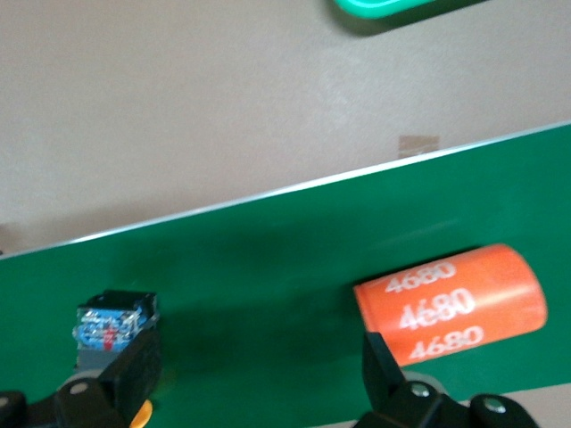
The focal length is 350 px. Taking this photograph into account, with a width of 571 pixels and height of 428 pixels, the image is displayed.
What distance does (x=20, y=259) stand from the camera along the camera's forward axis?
20.9 centimetres

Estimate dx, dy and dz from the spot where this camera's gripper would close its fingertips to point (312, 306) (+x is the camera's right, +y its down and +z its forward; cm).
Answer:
(2.6, -0.6, 4.2)

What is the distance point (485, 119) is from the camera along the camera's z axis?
0.249 meters

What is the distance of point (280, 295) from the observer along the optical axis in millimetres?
206

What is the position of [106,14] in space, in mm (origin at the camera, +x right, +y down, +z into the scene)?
(-135, -149, 254)

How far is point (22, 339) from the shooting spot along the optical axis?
21.9 centimetres

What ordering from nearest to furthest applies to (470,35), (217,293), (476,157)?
1. (476,157)
2. (217,293)
3. (470,35)

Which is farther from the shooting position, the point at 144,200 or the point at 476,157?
the point at 144,200

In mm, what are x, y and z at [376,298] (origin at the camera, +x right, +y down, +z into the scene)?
(44, 41, 172)

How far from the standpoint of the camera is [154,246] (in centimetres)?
20.5

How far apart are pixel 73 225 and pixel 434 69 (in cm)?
30.5

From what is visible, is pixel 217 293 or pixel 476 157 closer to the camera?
pixel 476 157

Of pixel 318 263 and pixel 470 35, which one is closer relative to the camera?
pixel 318 263

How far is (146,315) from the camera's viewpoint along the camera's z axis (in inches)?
7.73

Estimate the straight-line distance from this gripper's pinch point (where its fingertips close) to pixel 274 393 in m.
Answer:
0.074

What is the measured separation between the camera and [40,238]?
284 mm

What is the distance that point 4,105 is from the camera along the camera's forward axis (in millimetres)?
269

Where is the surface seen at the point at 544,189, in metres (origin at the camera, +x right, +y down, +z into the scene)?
(0.141, -0.014, 0.187)

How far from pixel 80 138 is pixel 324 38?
0.202 m

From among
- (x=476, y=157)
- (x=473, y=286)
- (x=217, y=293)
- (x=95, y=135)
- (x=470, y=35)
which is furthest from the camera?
(x=95, y=135)

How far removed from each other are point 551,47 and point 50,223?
0.402 metres

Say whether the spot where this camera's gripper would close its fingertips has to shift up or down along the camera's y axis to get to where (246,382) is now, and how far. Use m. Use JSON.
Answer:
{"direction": "down", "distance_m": 0.045}

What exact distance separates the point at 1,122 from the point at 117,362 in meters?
0.258

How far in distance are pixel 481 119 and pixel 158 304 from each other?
0.256 metres

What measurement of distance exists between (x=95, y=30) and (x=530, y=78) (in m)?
0.319

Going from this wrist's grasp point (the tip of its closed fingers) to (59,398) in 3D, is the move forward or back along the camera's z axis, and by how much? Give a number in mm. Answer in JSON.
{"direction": "back", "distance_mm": 63}

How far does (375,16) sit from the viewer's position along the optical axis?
221mm
